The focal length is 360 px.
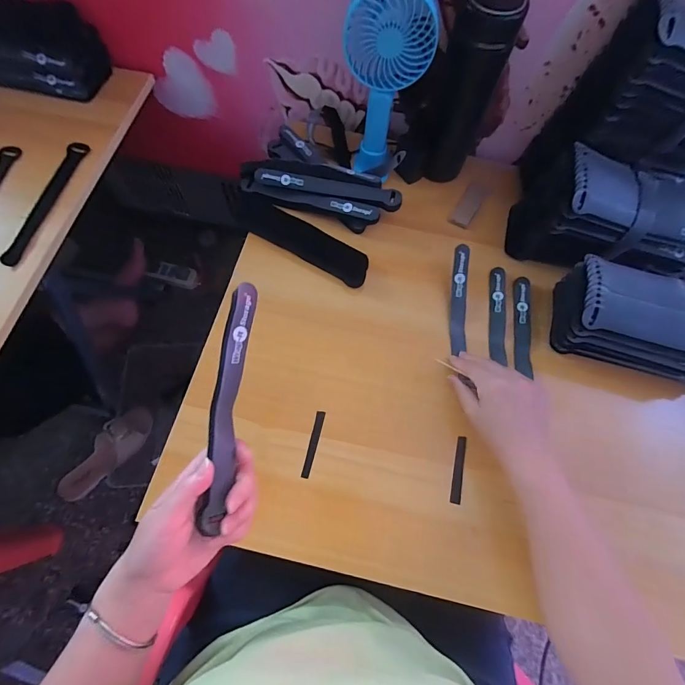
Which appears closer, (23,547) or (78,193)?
(78,193)

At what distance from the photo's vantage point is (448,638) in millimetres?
433

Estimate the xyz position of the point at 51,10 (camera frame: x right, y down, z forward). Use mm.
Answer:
(-402, -459, 497)

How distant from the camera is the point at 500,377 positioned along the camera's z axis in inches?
14.27

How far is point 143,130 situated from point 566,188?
0.766 metres

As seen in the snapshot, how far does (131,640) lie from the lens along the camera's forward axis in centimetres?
27.5

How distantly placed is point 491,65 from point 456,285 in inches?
10.36

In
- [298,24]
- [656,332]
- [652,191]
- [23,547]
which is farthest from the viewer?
[23,547]

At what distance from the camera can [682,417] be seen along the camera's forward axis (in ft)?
1.440

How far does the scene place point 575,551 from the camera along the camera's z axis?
0.325 m

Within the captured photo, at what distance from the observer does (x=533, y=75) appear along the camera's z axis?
19.56 inches

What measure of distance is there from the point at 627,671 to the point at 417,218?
20.16 inches

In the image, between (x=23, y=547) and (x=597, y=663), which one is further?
(x=23, y=547)

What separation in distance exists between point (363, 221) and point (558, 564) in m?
0.435

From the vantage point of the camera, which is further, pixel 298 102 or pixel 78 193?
pixel 298 102

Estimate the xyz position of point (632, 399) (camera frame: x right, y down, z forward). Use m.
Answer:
(0.382, 0.076, 0.474)

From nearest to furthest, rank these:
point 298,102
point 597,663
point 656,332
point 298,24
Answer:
point 597,663 < point 656,332 < point 298,24 < point 298,102

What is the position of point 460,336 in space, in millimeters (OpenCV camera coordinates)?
(149, -8, 455)

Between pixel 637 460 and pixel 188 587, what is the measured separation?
0.554 m

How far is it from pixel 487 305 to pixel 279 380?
0.959ft

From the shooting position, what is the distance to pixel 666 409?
1.489 ft

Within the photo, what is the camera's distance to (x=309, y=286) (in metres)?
0.482

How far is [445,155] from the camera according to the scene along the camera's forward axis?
527 millimetres
